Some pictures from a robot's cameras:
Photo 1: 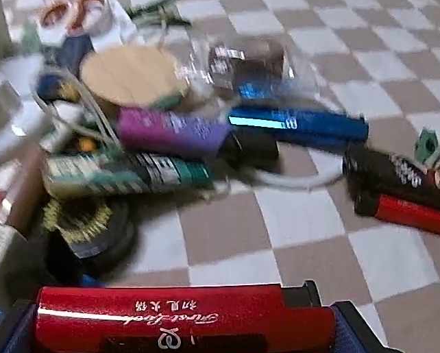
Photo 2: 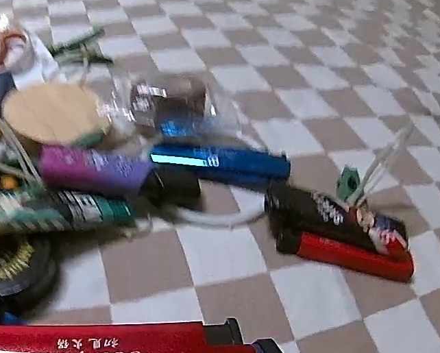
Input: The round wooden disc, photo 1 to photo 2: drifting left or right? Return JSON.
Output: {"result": "left"}
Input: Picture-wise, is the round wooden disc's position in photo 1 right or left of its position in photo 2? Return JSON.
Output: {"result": "right"}
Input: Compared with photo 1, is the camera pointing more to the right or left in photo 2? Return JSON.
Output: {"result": "right"}
